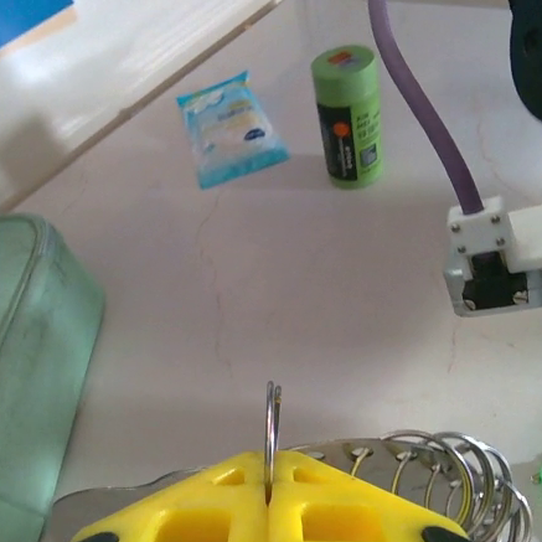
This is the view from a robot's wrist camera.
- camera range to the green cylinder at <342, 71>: 36.2 cm
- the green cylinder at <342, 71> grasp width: 4.7 cm
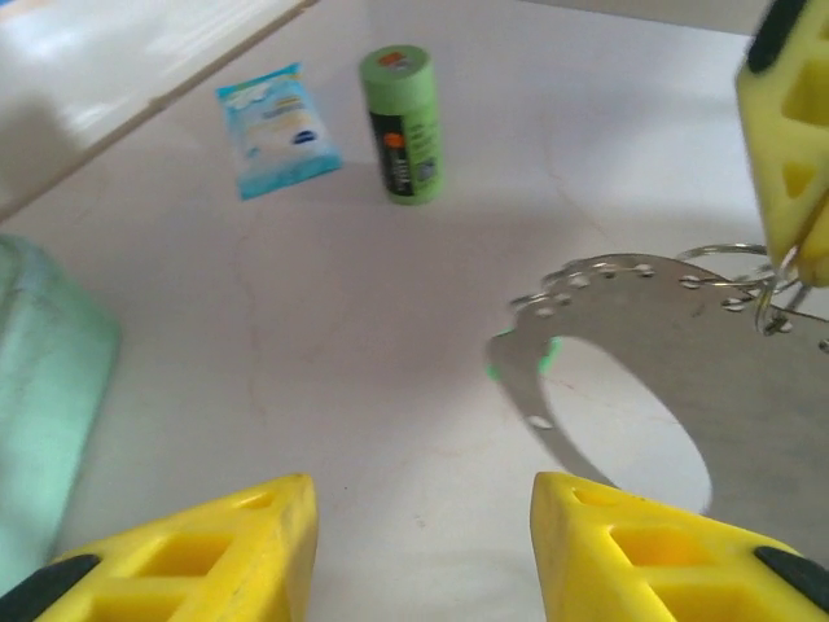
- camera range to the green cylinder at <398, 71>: 33.3 cm
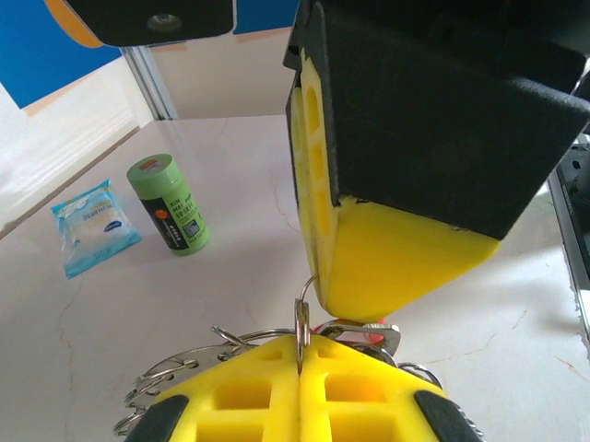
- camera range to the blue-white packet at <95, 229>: 47.1 cm
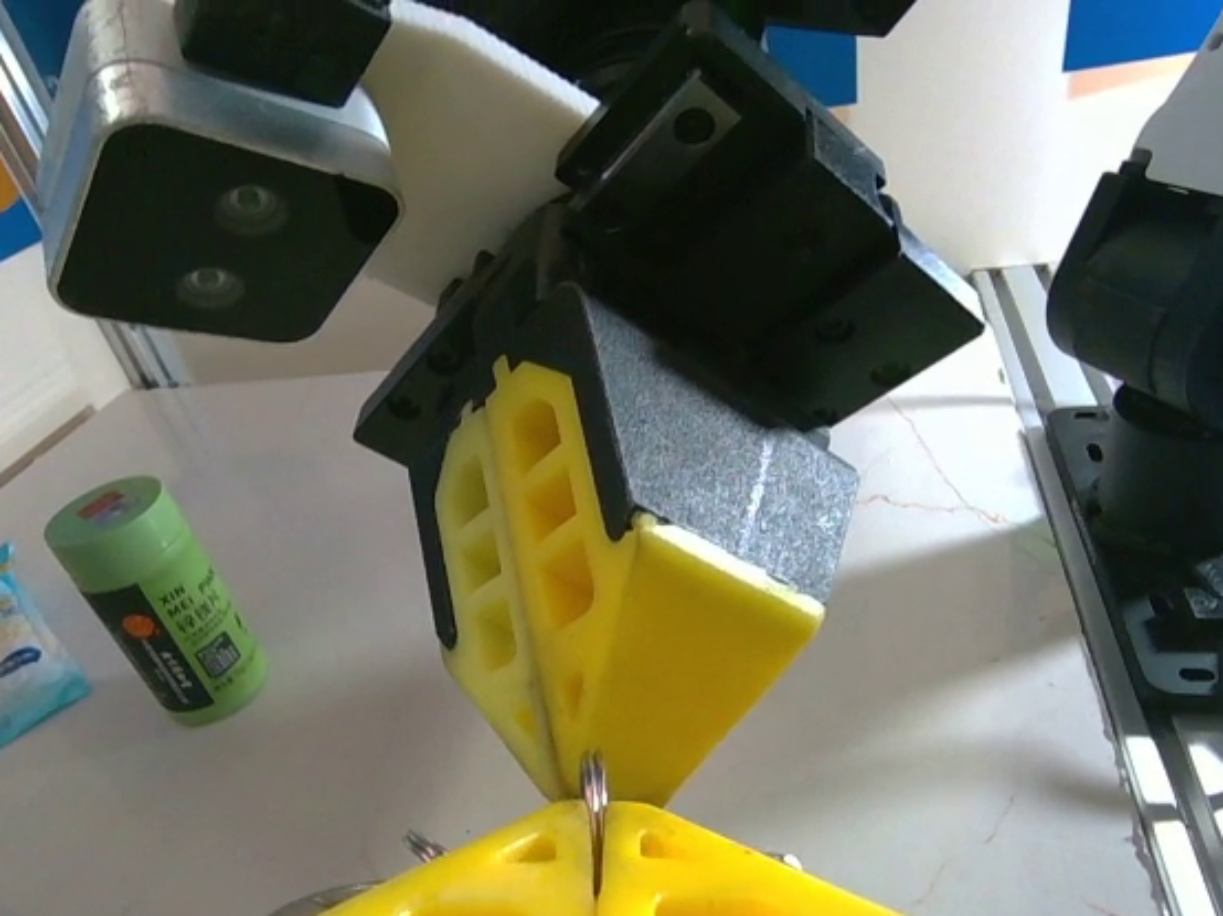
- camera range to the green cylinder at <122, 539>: 34.0 cm
